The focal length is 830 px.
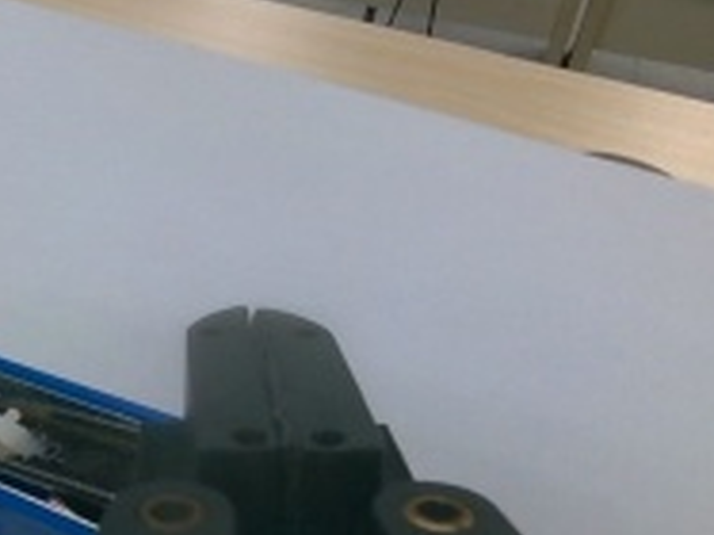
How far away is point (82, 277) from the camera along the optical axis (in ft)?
0.663

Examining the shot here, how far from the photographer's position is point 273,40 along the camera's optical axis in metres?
0.366

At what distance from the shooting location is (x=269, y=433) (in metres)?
0.076

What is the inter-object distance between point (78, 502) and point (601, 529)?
0.109 m

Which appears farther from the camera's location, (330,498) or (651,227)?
(651,227)

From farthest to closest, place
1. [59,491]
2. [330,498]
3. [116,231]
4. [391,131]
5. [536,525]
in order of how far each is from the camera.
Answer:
[391,131] → [116,231] → [536,525] → [59,491] → [330,498]

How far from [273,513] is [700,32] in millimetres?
1390

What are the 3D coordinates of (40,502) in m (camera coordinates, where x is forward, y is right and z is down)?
(0.098, -0.040, 0.030)

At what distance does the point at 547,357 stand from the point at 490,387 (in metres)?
0.018

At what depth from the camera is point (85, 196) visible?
0.227 metres

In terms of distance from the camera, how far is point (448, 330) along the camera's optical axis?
0.205m

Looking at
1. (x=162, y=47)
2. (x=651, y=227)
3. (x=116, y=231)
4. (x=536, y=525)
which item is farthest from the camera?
(x=162, y=47)

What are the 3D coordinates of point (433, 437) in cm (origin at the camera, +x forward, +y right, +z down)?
(17.9, 1.5, 3.6)

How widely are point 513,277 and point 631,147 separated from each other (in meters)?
0.127

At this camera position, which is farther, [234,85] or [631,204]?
[234,85]

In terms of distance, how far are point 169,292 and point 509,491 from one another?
0.090 m

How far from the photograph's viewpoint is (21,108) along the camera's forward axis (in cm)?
26.0

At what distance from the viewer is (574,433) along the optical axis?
0.186 m

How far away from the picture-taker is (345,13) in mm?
1396

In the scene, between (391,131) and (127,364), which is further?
(391,131)

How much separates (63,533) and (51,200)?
14.9cm

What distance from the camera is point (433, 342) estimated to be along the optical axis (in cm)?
20.2

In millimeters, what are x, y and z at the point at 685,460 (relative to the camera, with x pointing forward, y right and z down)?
(185, 66, 40)
